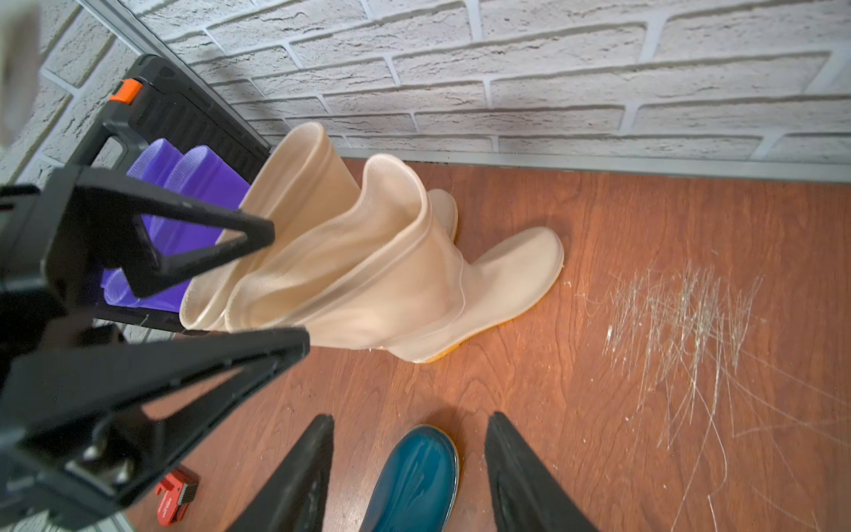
Q: Can you tell if the beige boot seen at [373, 279] is to the right of your hand?
A: No.
Q: The outer teal boot seen at [412, 499] is the goal; which way does the beige boot seen at [373, 279] move relative to the camera: farther or closer?
A: Farther.
Q: Looking at the picture, is the outer teal boot seen at [412, 499] down or up from the beige boot seen at [373, 279]? Just say which.
A: Down.
